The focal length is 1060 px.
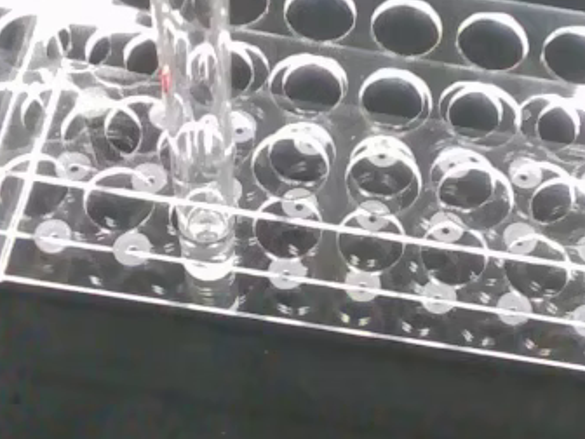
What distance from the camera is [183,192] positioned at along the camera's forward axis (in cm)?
28.3

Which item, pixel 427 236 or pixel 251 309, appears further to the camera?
pixel 251 309

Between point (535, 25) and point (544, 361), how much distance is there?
0.102m

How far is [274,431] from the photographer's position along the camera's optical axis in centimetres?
31.1

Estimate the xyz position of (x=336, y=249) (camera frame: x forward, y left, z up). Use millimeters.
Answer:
(311, -13, -9)

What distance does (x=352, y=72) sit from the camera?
29.7 centimetres

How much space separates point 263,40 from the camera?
296 mm

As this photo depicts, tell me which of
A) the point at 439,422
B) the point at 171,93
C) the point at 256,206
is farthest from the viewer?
the point at 439,422

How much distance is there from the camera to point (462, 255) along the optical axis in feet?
1.051

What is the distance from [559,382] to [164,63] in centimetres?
15.9

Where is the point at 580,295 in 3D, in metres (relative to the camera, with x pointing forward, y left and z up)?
(0.320, -0.088, -0.023)

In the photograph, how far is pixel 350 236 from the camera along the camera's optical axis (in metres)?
0.317

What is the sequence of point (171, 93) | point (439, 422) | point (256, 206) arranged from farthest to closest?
1. point (439, 422)
2. point (256, 206)
3. point (171, 93)

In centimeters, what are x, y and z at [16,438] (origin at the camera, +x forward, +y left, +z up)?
(30.9, 7.8, -6.2)

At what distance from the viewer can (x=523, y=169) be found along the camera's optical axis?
305 millimetres

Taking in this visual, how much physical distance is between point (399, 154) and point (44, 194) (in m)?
0.110

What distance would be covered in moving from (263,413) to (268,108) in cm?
9.0

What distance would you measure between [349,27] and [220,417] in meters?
0.119

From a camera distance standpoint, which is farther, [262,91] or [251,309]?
[251,309]

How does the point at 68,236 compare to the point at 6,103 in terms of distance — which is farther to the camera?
the point at 68,236

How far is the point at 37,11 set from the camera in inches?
12.11

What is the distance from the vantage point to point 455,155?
30.3 cm

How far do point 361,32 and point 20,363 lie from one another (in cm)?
13.8
